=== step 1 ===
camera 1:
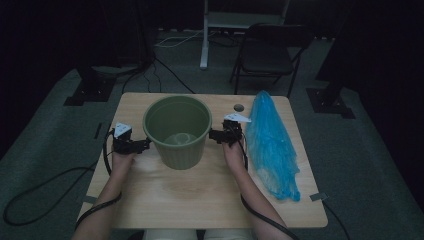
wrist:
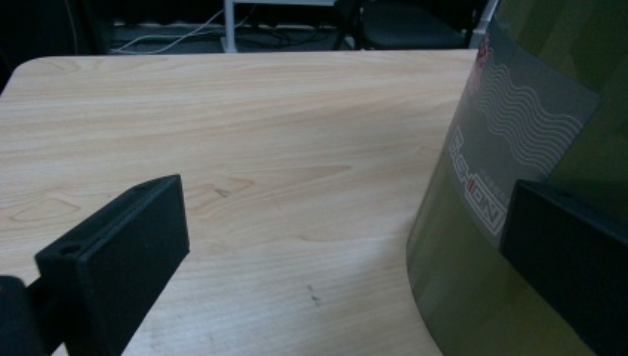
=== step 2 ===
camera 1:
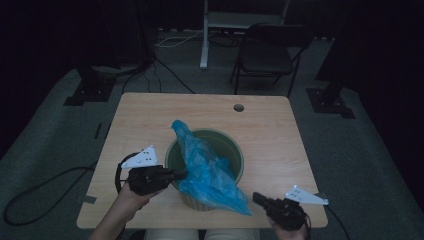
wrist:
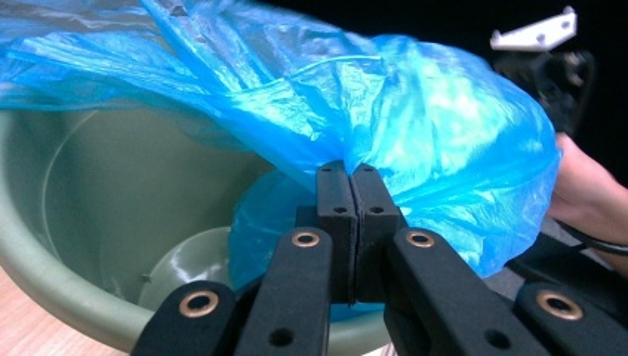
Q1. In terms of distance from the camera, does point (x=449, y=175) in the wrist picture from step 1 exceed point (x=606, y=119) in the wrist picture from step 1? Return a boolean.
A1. True

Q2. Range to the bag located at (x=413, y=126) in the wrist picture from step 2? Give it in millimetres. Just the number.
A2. 146

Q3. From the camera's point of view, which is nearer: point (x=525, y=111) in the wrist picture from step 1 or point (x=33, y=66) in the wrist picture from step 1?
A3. point (x=525, y=111) in the wrist picture from step 1

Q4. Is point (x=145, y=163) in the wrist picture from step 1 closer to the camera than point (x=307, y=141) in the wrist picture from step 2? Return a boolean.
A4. False

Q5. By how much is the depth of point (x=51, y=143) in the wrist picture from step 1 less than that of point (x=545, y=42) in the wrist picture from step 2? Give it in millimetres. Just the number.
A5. 60

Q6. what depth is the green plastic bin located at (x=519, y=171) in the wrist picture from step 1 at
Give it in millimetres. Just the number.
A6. 90

